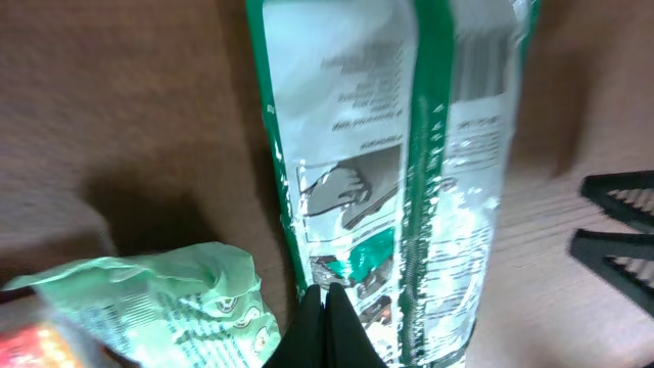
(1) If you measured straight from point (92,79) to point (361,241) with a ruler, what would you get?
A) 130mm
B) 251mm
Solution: A
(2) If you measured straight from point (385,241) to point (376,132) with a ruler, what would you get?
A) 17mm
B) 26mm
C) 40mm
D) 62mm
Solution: D
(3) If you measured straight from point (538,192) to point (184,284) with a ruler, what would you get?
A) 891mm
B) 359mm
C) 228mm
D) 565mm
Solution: C
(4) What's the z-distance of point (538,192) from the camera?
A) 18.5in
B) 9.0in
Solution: B
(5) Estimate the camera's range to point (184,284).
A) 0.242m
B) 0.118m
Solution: B
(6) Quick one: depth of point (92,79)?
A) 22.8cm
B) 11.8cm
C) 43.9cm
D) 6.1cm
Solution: B
